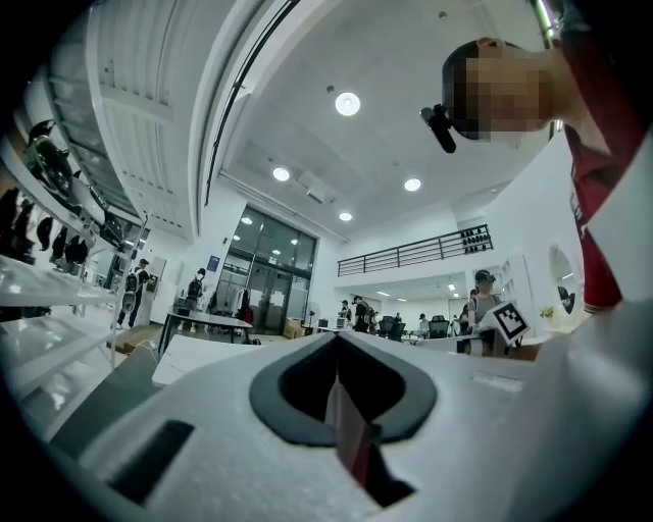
Looking at this photo, is point (452,316) or point (233,334) farther from where the picture was taken?
(A) point (233,334)
(B) point (452,316)

(B)

Of point (392,214) and point (385,320), which sits deeper in the scene?
(A) point (392,214)
(B) point (385,320)

(A)

If you measured straight from point (384,202) to point (385,320) with a ruler, what would you get?
(A) 15 ft
(B) 32 ft

(A)

What's the distance to point (321,170) from the camera position?
(A) 17 ft
(B) 33 ft
(C) 46 ft
(D) 23 ft

(A)

From point (451,224), how far is point (392,214)?
(A) 32 ft
(B) 63 ft
(C) 16 ft
(D) 8 ft

(D)

From point (452,316), how far is point (321,170)?
(A) 44 ft
(B) 31 ft

(B)

From where this photo was taken, how far away is point (384,202)?
(A) 19 ft
(B) 11 ft

(A)

distance from camera to point (451,224)?
(A) 44 ft
(B) 15 ft
(C) 8 ft
(D) 25 ft

(B)

